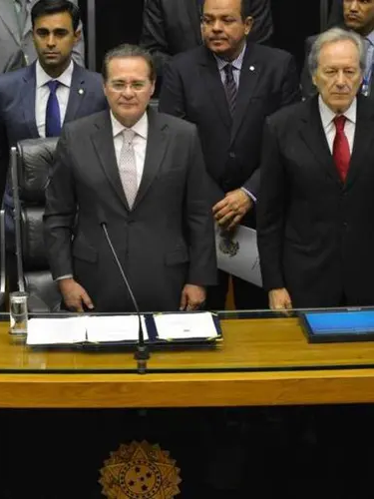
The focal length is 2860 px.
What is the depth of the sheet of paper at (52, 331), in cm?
825.0
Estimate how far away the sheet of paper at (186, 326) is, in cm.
823.4
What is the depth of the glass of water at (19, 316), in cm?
839.1
